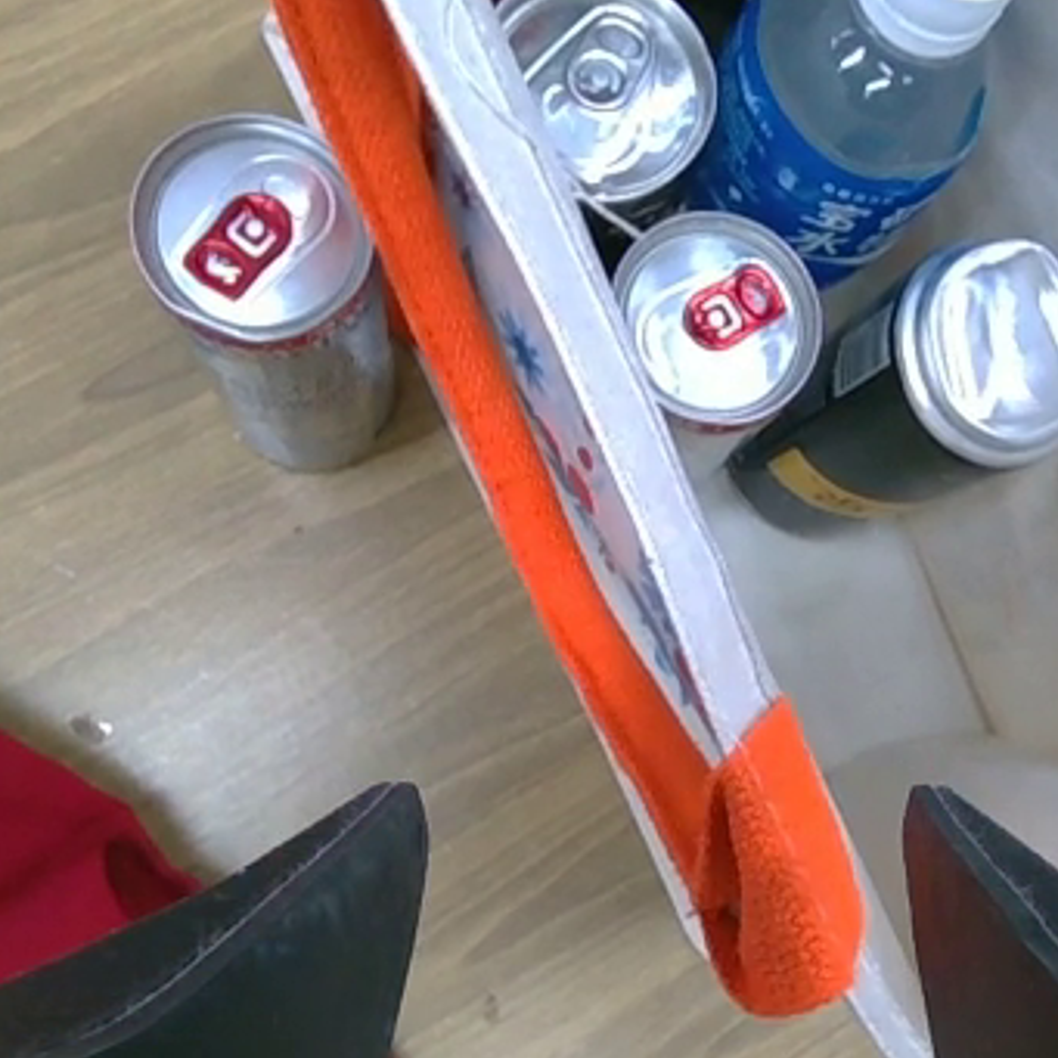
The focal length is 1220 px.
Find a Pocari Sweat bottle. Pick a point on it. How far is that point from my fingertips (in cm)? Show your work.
Where the fingertips would meet: pixel (660, 810), depth: about 14.9 cm
Pocari Sweat bottle: pixel (851, 69), depth: about 25.5 cm
Forward = object depth - fingertip depth = 25.5 - 14.9 = 10.6 cm
Right of the fingertips: about 3.6 cm
Down from the fingertips: about -14.3 cm
Straight-line distance = sqrt(forward^2 + right^2 + down^2) = sqrt(10.6^2 + 3.6^2 + (-14.3)^2) = 18.2 cm
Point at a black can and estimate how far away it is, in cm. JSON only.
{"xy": [957, 380], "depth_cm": 28.4}
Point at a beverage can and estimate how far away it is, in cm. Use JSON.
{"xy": [252, 246], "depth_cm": 26.5}
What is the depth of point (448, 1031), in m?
0.392
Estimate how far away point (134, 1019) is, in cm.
7.8
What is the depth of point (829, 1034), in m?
0.420
